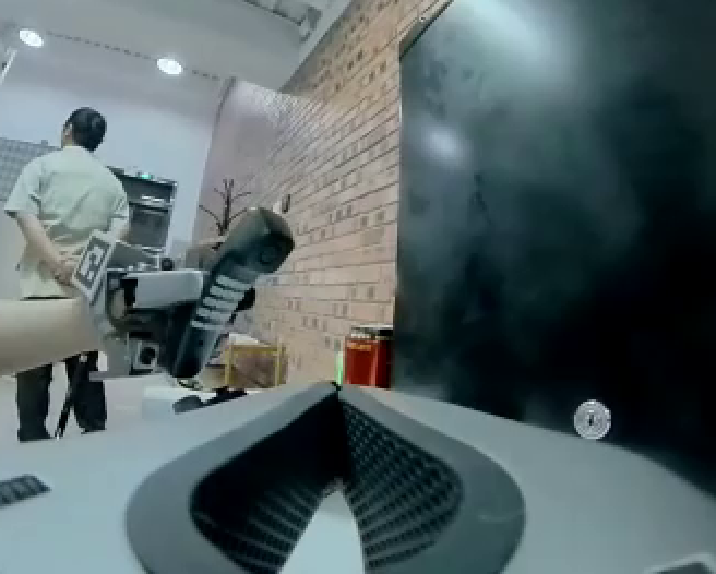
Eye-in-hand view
Does this frame include the held handset? (Y/N)
Y.

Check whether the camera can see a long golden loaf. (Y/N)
N.

Measure the straight-line distance from the spot at pixel (376, 195) to the spot at pixel (540, 385). (Unit: centimeters) Digits only.
93.9

